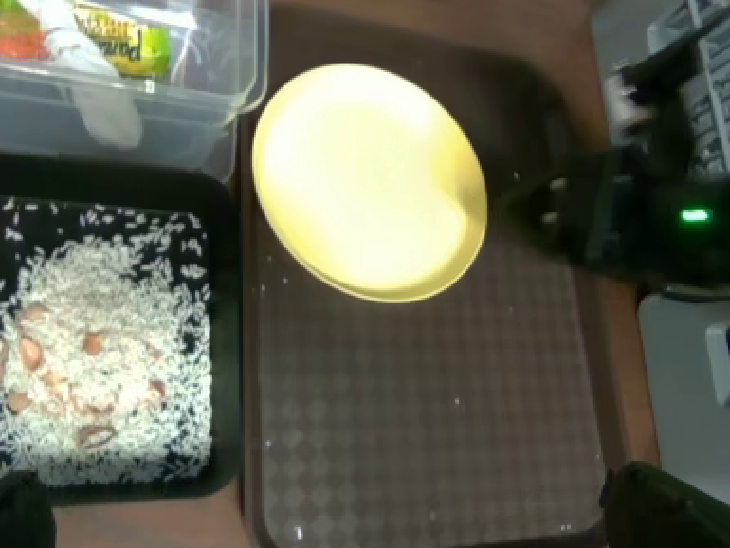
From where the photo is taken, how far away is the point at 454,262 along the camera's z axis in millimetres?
462

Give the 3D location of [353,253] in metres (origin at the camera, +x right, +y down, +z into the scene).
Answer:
(-0.009, -0.015, 0.436)

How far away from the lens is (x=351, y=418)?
40.2 centimetres

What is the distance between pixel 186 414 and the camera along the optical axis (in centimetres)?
35.5

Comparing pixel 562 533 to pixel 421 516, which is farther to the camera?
pixel 562 533

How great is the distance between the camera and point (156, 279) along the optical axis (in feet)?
1.218

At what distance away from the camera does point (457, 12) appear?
0.564 m

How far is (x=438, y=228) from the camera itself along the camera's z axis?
0.474 metres

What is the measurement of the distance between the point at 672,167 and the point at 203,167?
28.1 centimetres

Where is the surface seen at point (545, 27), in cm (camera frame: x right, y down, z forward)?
(17.3, -23.9, 61.0)

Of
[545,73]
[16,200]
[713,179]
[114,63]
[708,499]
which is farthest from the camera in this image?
[545,73]

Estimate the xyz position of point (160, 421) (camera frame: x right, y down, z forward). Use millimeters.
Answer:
(-119, 85, 348)

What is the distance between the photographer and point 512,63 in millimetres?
557

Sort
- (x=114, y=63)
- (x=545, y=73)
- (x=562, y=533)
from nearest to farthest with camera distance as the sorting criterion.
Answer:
(x=114, y=63) → (x=562, y=533) → (x=545, y=73)

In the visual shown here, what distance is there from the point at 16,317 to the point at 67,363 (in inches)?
1.50

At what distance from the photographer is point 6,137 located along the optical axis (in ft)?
1.113

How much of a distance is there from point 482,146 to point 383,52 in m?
0.112

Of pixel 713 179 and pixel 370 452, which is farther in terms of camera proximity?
pixel 370 452

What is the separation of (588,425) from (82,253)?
38.6cm

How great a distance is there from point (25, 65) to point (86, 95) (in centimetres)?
3.2

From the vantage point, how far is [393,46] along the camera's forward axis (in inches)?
19.95

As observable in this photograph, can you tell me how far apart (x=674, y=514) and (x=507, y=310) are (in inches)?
16.06

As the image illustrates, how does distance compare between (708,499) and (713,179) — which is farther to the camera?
(713,179)
